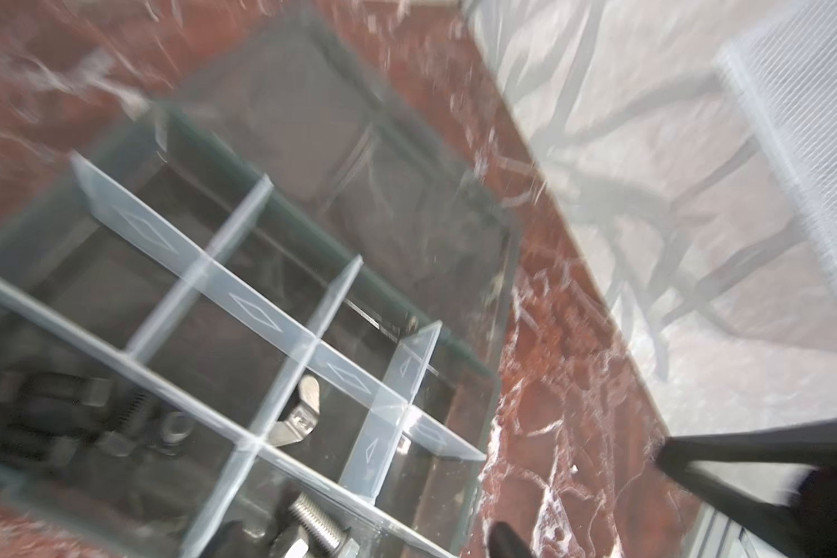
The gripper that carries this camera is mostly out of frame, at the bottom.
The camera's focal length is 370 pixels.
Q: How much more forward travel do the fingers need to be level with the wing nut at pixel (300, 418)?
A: 0.134 m
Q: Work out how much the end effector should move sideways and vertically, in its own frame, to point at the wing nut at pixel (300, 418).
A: 0.045 m left, 0.069 m down
